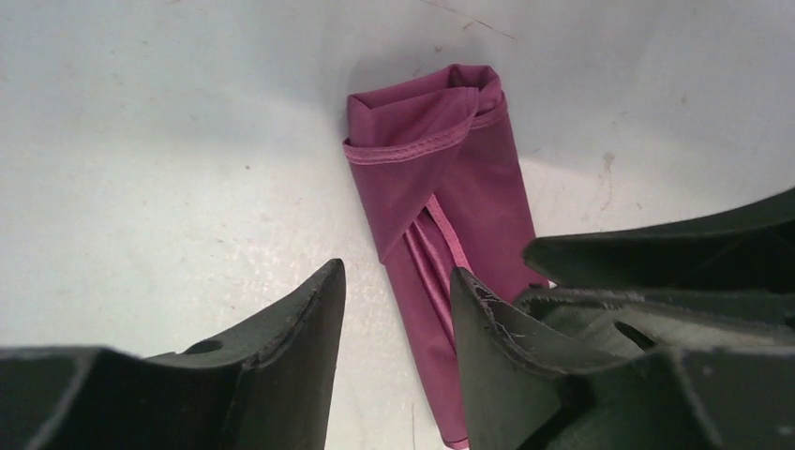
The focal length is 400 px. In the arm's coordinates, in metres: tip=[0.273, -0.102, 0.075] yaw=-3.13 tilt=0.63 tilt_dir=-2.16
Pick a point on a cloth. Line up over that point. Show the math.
Cloth: pixel (428, 145)
Going straight down, the gripper lands at: (345, 217)
Offset right in the picture ≈ 0.028 m
Offset up in the picture ≈ 0.041 m
Picture right, in the arm's axes = (cos(yaw), sin(yaw)) = (cos(-3.13), sin(-3.13)) = (-1.000, -0.012)
Picture up, in the arm's axes = (-sin(yaw), cos(yaw)) = (0.012, -1.000)
Move = offset right * picture right + offset up * picture up = 0.028 * (-1.000, -0.012) + 0.041 * (0.012, -1.000) = (-0.028, -0.041) m
Target = tip + move = (0.273, -0.102) + (-0.028, -0.041) = (0.245, -0.143) m
Distance to move = sqrt((-0.028)^2 + (-0.041)^2) = 0.050 m
Lined up already (within 0.02 m)? 0.050 >= 0.02, so no
